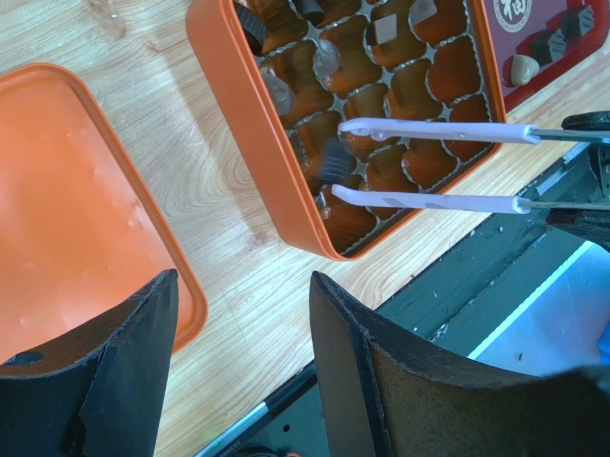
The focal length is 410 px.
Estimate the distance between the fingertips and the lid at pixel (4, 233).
15.2 cm
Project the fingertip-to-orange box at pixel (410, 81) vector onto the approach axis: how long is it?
19.1 cm
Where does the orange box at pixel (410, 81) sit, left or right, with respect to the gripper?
right
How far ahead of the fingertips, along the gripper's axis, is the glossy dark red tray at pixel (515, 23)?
31.3 cm
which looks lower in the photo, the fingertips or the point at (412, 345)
the point at (412, 345)
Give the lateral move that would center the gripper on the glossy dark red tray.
right 24.8 cm
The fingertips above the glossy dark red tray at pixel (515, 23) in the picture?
no
